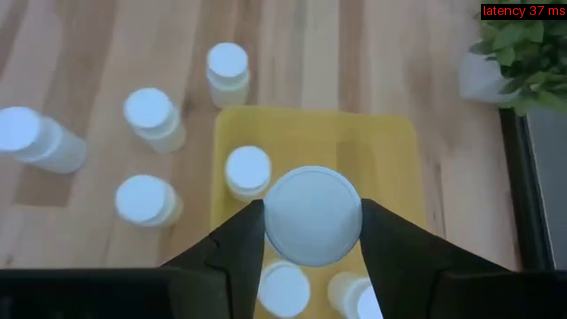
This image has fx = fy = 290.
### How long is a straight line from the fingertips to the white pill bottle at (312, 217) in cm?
0.7 centimetres

